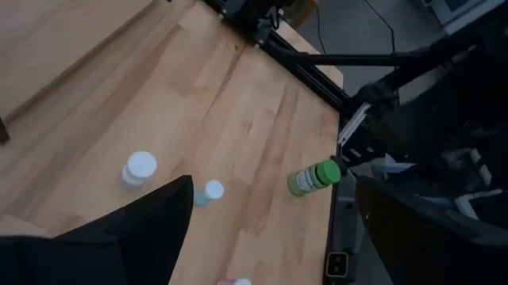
<question>The green bottle seen at <320, 175> is not as close as the white cap seen at <214, 189> to which side edge of the photo, left or right?</question>
<answer>Left</answer>
<question>Is it accurate to tell a viewer of this photo that the white bottle seen at <138, 170> sits on the right side of the green bottle seen at <320, 175>?</question>
<answer>No</answer>
<question>If a robot cleared objects in order of distance from the camera, nearest first, would the green bottle seen at <320, 175> be cleared before the white bottle seen at <138, 170>?</question>
<answer>No</answer>
<question>If something moved straight from the lens to each object at the same pace, which trip, to the green bottle seen at <320, 175> or the white bottle seen at <138, 170>, would be quicker?</question>
<answer>The white bottle</answer>
